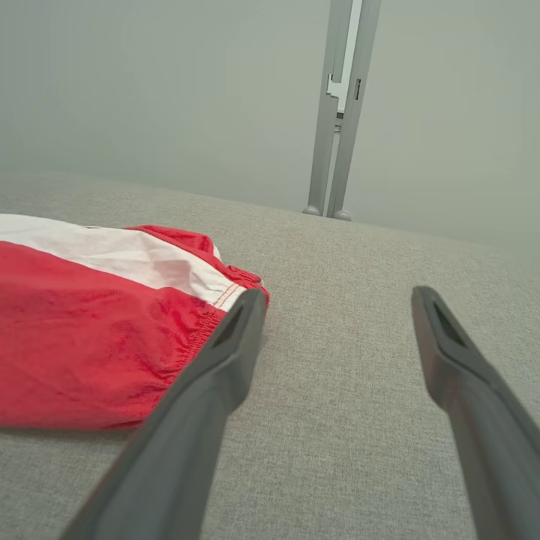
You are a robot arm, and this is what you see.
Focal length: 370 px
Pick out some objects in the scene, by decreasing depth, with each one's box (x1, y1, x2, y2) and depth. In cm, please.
- gray metal bracket: [326, 0, 381, 220]; 74.8 cm
- gray metal bracket: [303, 0, 352, 216]; 65.4 cm

